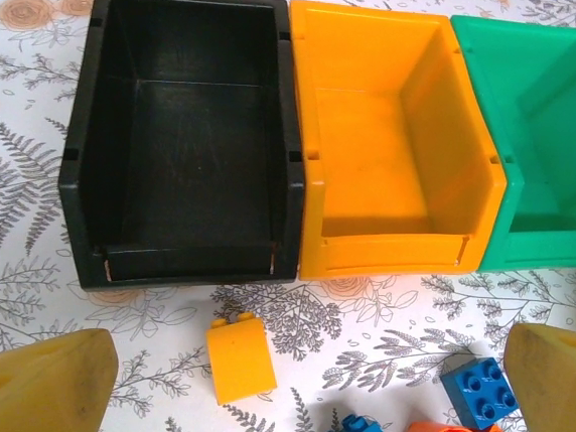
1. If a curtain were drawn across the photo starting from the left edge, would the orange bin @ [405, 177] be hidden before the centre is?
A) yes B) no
B
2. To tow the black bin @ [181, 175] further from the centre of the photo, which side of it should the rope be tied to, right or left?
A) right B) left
B
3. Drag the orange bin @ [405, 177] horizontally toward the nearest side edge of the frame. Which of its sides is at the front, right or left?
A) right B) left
A
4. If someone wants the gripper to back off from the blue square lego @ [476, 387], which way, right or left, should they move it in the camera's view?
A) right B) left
B
